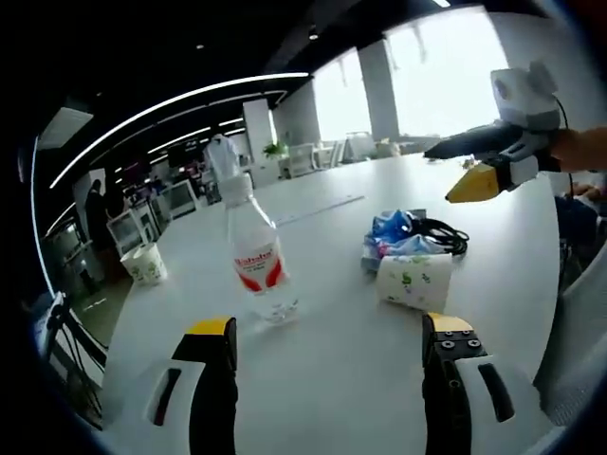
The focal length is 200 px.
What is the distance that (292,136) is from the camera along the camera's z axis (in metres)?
5.135

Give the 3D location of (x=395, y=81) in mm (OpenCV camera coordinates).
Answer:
(1011, -2160, 2108)

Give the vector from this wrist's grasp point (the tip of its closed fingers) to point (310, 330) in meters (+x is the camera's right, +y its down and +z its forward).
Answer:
(-0.014, 0.063, 0.092)

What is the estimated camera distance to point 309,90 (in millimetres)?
3832

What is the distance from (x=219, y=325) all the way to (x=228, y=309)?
0.203 m

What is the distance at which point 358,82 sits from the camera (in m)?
2.731

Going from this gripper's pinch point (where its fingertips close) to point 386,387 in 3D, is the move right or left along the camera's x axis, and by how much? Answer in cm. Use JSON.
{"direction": "right", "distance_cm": 5.9}

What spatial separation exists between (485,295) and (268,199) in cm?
75.4

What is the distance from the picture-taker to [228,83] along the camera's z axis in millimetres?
2785

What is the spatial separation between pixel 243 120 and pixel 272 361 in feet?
19.509

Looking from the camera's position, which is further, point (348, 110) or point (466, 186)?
point (348, 110)

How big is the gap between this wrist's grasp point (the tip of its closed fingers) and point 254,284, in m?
0.093

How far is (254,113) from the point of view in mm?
4640

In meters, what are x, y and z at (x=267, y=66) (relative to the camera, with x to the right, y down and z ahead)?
(-1.132, -3.338, 2.872)

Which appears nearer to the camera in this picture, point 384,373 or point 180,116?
point 384,373

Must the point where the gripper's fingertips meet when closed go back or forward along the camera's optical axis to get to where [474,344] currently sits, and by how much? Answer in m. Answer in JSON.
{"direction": "back", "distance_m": 0.060}

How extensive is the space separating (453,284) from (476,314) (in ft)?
0.198

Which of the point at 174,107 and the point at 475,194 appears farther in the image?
the point at 174,107

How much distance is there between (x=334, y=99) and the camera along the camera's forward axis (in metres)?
3.374

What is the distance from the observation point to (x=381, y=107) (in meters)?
2.530

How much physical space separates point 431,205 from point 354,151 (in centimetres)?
197.8

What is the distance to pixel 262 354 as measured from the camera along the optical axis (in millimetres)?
189

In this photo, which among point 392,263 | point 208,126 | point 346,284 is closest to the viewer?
point 392,263

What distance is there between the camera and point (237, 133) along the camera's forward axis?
16.060ft

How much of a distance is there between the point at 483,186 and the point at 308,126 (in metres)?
5.040

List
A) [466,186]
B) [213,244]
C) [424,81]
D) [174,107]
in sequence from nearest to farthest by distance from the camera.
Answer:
1. [466,186]
2. [213,244]
3. [424,81]
4. [174,107]

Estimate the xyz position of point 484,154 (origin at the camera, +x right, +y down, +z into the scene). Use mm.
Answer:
(181, -91, 162)
